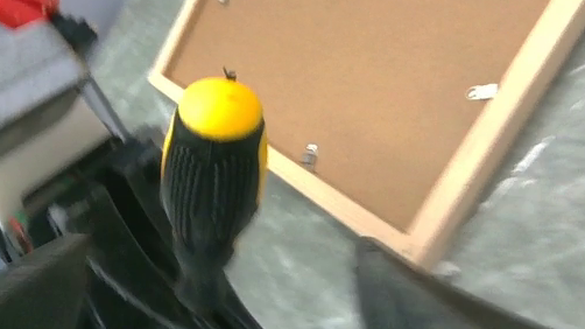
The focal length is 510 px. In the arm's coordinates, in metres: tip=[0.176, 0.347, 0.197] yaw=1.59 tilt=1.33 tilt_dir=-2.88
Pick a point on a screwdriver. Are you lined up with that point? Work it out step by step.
Screwdriver: at (213, 153)
Spot straight below the gripper: (464, 304)
Error right in the picture ≈ 0.021 m (measured in the arm's xy plane; from this camera angle, the point appears left of the landing spot)
Error up in the picture ≈ 0.016 m
Picture right, in the arm's axes = (cos(yaw), sin(yaw)) = (cos(1.59), sin(1.59)) = (-0.019, 1.000)
Picture up, in the arm's axes = (-sin(yaw), cos(yaw)) = (-1.000, -0.019)
Move = error right · picture right + error up · picture up = 0.021 · (-0.019, 1.000) + 0.016 · (-1.000, -0.019) = (-0.016, 0.021) m
Goal = tip + move = (0.176, 0.347) + (-0.016, 0.021) = (0.160, 0.368) m
Distance to move = √((-0.016)² + 0.021²) = 0.026 m
Lined up (within 0.02 m)? 0.026 ≥ 0.02, so no
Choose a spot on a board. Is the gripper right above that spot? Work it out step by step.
Board: at (368, 9)
Spot straight below the gripper: (464, 304)
Error right in the picture ≈ -0.032 m
Error up in the picture ≈ 0.208 m
Picture right, in the arm's axes = (cos(yaw), sin(yaw)) = (cos(1.59), sin(1.59)) = (-0.019, 1.000)
Picture up, in the arm's axes = (-sin(yaw), cos(yaw)) = (-1.000, -0.019)
Move = error right · picture right + error up · picture up = -0.032 · (-0.019, 1.000) + 0.208 · (-1.000, -0.019) = (-0.207, -0.036) m
Goal = tip + move = (0.176, 0.347) + (-0.207, -0.036) = (-0.031, 0.311) m
Distance to move = √((-0.207)² + (-0.036)²) = 0.210 m
Lined up (within 0.02 m)? 0.210 ≥ 0.02, so no
